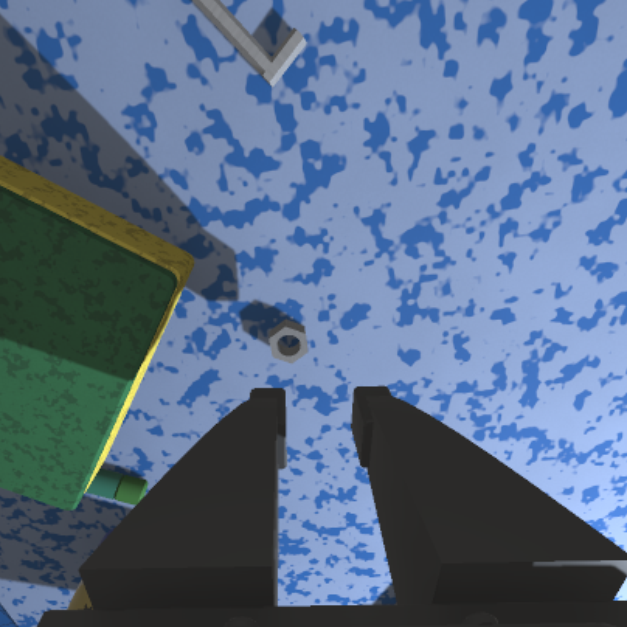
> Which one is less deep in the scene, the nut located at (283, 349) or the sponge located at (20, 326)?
the sponge
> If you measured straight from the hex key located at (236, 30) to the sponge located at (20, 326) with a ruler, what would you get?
99 millimetres
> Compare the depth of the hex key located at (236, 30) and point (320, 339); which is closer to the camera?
the hex key located at (236, 30)
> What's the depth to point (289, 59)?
104 millimetres
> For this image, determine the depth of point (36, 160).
111 millimetres
